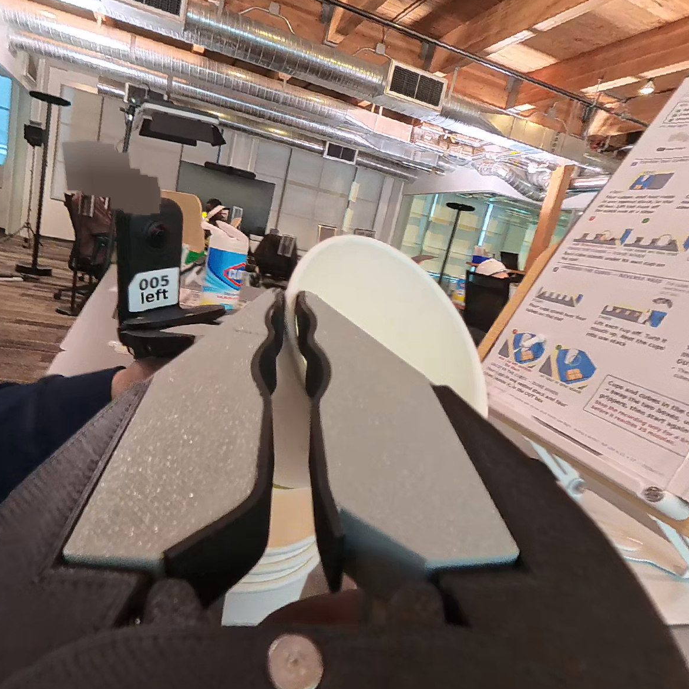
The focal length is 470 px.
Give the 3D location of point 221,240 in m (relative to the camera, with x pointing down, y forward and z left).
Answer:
(-0.214, 0.949, 0.262)

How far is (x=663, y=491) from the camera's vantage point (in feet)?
1.256

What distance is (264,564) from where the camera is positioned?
186 mm

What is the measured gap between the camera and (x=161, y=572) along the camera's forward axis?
61mm

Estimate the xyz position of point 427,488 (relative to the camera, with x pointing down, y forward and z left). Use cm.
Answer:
(2.2, 7.6, -1.2)

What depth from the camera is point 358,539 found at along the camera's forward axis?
2.74 inches

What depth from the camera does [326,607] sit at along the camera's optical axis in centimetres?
20.9

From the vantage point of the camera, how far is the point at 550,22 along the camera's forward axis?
395.0cm

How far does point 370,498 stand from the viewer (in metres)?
0.073

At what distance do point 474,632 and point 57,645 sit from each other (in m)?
0.047

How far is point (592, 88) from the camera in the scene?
16.731 feet

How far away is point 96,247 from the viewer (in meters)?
3.764

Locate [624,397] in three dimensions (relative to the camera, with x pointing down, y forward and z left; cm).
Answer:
(4.7, 45.4, -24.4)
